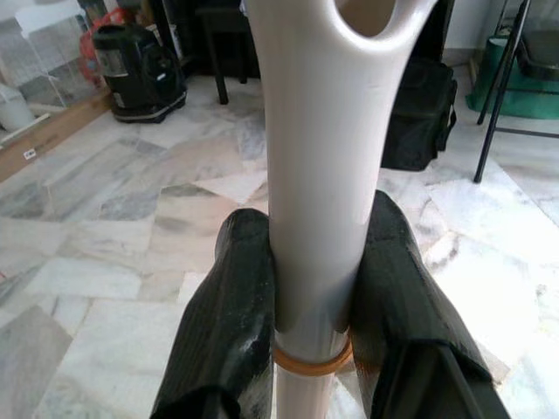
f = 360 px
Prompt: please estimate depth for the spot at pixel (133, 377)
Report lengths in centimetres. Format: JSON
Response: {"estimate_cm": 79.7}

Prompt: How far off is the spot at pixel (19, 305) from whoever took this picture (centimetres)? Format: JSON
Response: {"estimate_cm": 94.8}

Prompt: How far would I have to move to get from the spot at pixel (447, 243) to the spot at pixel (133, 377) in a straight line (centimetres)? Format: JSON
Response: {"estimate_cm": 87.7}

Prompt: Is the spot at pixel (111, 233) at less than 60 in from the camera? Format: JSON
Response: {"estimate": true}

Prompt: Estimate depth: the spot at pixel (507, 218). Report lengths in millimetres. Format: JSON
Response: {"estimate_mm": 1051}

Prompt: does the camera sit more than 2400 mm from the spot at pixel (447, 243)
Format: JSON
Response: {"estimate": false}

